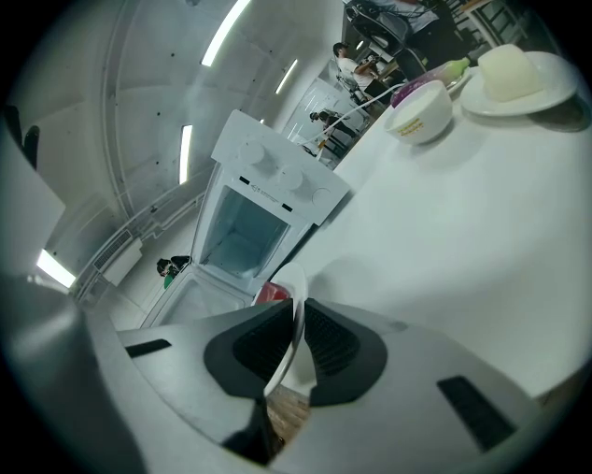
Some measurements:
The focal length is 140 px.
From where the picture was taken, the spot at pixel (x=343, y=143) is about 12 feet away.
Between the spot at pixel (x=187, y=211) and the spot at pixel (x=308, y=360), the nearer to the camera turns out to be the spot at pixel (x=308, y=360).
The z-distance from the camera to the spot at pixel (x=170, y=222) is 8 feet.
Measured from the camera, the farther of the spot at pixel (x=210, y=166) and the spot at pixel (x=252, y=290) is the spot at pixel (x=210, y=166).
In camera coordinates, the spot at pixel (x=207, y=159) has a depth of 12 feet.
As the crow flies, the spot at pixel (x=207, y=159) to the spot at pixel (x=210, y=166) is 1 foot.
